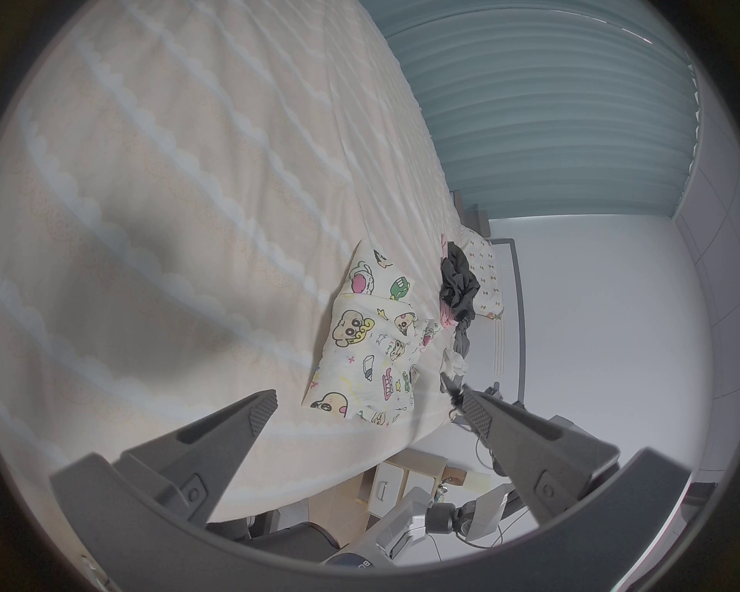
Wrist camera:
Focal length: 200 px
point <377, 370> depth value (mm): 256
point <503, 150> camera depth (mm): 1071
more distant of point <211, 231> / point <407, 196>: point <407, 196>
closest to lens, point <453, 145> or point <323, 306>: point <323, 306>
